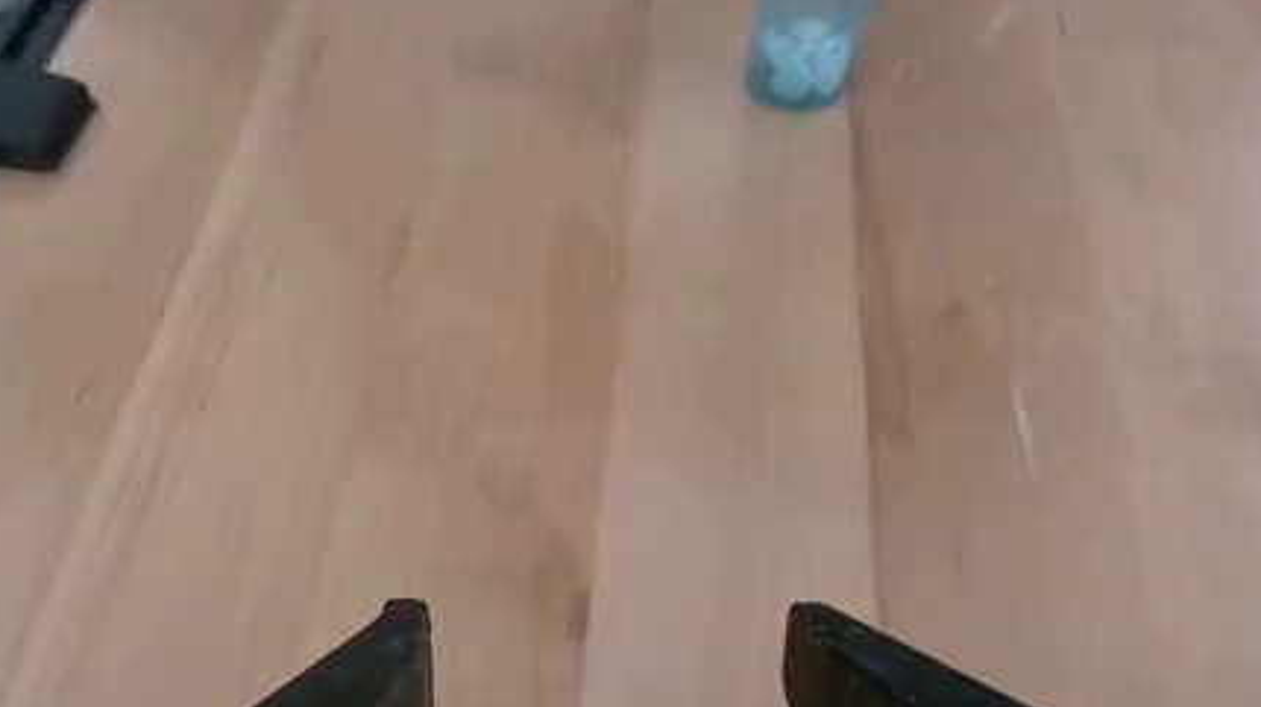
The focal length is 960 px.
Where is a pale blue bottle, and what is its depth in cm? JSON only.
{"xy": [804, 39], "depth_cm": 19.9}
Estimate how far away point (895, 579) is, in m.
0.153
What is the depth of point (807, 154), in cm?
20.2
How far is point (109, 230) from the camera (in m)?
0.203
